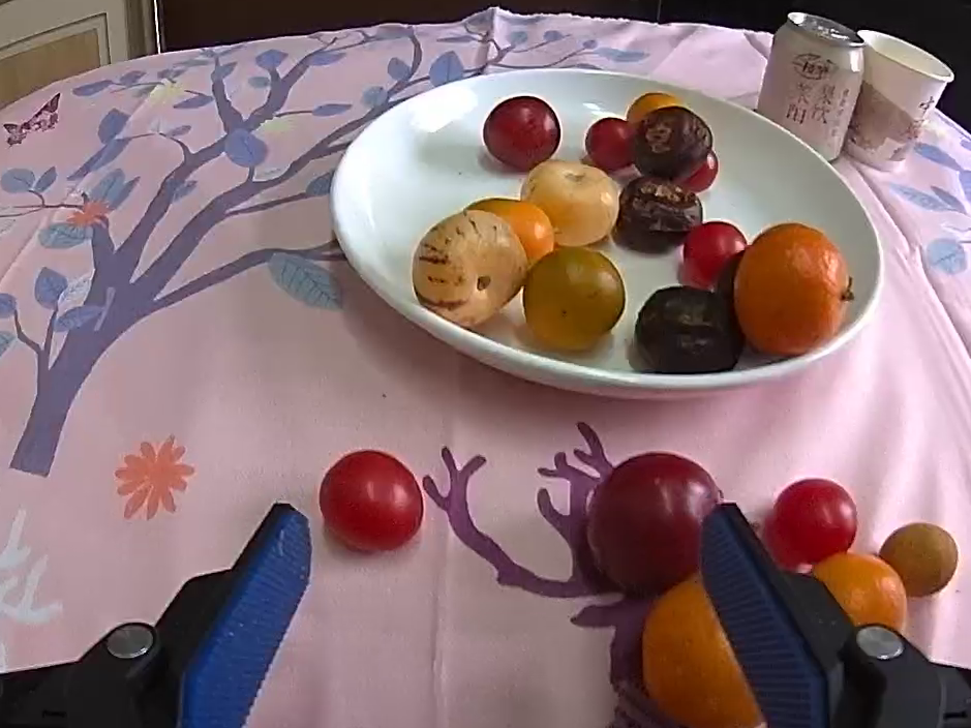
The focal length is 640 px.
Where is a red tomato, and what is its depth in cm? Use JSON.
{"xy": [371, 502], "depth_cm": 17.3}
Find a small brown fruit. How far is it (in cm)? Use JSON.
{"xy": [919, 558], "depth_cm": 16.5}
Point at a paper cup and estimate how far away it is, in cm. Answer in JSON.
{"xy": [899, 98], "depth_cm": 33.2}
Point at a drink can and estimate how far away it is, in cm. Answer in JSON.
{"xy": [811, 83], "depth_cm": 33.4}
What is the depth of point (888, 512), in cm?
19.9
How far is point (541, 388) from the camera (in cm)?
23.4
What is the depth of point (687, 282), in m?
0.269
